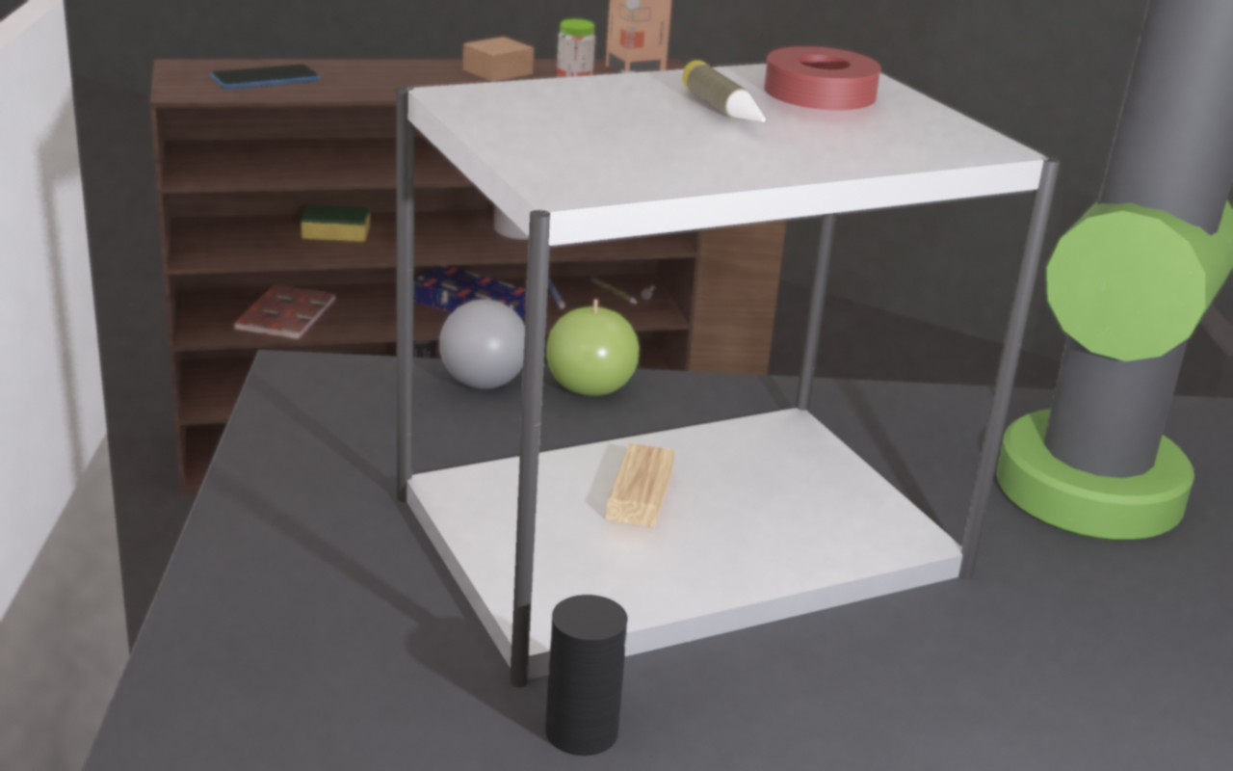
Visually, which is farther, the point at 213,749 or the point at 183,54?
the point at 183,54

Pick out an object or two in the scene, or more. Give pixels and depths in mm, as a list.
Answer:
- block (641, 485): 981 mm
- marker (721, 92): 870 mm

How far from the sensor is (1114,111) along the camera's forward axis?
3090mm

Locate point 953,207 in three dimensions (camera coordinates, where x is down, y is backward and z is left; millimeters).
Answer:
(-389, -3349, -738)

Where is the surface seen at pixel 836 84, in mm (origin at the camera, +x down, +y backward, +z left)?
(-176, -892, -128)

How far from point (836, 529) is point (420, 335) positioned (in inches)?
67.21

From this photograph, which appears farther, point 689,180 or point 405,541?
point 405,541

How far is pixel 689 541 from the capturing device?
0.96m

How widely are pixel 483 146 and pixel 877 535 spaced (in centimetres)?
36.9

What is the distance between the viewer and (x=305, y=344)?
2.56 metres

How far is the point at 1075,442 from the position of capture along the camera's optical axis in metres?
1.03

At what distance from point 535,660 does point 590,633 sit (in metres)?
0.09

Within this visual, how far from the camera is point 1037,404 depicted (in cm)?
119.2

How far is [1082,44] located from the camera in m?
3.07

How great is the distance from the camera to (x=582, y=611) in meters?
0.79

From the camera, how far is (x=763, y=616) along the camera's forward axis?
911 mm

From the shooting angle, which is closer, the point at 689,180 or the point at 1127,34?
the point at 689,180

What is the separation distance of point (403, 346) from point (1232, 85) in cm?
52.2
